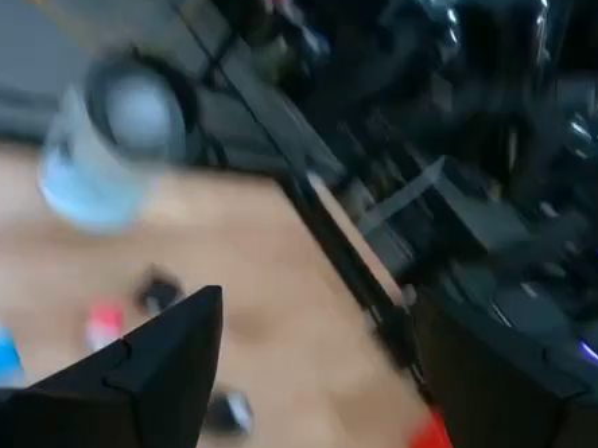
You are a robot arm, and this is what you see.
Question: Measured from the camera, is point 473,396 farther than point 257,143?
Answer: no

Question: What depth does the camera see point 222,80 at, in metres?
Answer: 3.47 metres

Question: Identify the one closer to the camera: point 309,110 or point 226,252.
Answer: point 226,252

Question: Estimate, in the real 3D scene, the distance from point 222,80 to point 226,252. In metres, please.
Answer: 3.14 metres

